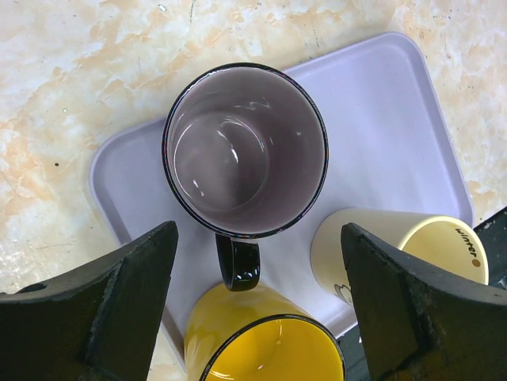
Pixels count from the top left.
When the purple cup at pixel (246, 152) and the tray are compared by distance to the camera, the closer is the purple cup.
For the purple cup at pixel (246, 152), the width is 0.087 metres.
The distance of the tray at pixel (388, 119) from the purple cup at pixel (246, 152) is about 0.146 metres.
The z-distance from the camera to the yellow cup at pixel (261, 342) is 0.239 metres.
